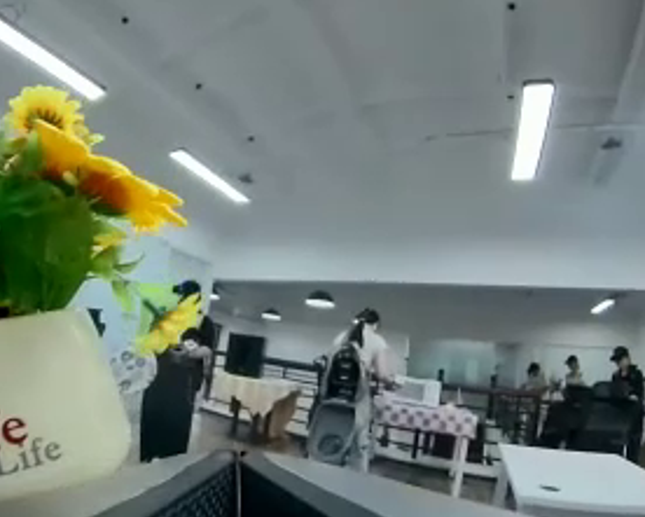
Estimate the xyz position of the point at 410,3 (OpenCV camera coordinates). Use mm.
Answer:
(781, -2057, 2578)

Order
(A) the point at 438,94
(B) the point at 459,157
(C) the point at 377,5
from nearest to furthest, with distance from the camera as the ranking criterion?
(C) the point at 377,5 → (A) the point at 438,94 → (B) the point at 459,157

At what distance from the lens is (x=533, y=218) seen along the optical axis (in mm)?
4292

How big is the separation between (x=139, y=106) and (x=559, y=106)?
15.464 ft

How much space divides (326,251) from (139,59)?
11.447ft

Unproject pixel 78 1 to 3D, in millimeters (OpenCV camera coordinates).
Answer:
(-2123, -2442, 2360)

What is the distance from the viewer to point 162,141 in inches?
176.03

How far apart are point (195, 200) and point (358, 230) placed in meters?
2.573

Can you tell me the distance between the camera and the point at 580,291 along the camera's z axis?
3.982 meters

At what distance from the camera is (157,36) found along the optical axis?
299.0 cm

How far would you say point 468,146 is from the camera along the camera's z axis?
428.0 cm

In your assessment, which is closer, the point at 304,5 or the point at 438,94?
the point at 304,5

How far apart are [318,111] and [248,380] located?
10.671ft

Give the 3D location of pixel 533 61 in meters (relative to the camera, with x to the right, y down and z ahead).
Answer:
(1.996, -1.779, 2.911)

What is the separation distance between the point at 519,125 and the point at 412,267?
2465 millimetres

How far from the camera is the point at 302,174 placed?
555.9 centimetres

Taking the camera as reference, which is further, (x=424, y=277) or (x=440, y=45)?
(x=424, y=277)

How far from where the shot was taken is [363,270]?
4953mm

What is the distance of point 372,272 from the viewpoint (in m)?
4.890

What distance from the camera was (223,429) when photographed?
421.4 cm

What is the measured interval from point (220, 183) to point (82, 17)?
7.466 ft

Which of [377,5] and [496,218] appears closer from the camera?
[377,5]

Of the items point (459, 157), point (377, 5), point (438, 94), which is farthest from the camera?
point (459, 157)
